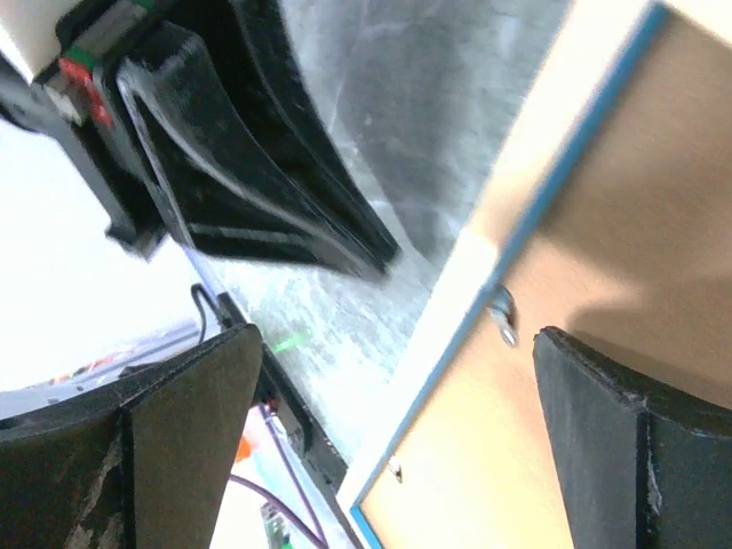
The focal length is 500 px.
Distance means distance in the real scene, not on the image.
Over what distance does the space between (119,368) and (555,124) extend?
0.759 meters

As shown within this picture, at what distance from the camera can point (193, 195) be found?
176mm

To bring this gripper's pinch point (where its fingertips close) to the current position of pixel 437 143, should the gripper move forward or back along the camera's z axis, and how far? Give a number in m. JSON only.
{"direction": "forward", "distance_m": 0.033}

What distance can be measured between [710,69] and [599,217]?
0.044 metres

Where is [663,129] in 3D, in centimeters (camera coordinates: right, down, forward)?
(6.9, -3.4, 10.8)

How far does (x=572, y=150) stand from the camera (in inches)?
5.06

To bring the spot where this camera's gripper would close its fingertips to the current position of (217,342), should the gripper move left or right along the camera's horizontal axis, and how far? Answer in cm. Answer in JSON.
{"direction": "left", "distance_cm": 4.6}

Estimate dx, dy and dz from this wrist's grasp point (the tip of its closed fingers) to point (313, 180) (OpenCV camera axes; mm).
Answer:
(-27, -51, 28)

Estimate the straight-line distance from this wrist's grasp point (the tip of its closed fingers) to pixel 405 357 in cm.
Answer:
11.2

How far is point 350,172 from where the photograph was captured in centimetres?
24.3

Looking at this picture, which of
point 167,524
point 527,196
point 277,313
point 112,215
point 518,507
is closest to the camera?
point 167,524

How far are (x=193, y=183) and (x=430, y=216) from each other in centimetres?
8.9

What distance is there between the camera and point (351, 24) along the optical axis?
0.656ft

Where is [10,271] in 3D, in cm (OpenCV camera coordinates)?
(-42.5, -0.4, 63.8)

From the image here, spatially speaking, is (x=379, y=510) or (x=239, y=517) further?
(x=239, y=517)

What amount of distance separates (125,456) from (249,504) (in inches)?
22.54

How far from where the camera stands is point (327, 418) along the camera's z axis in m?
0.427

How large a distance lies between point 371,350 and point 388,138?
139 mm

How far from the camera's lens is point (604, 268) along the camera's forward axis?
0.133 m

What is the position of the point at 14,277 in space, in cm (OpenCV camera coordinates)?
(-42.5, 0.3, 64.5)

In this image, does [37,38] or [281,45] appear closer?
[37,38]

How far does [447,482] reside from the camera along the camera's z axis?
0.274 meters

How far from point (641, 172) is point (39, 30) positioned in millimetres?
143

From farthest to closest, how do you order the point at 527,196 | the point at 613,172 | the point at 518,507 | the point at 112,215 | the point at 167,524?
the point at 518,507, the point at 112,215, the point at 527,196, the point at 613,172, the point at 167,524

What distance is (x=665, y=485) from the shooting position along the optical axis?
6.7cm

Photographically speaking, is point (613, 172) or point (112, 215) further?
point (112, 215)

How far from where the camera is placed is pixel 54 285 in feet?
2.247
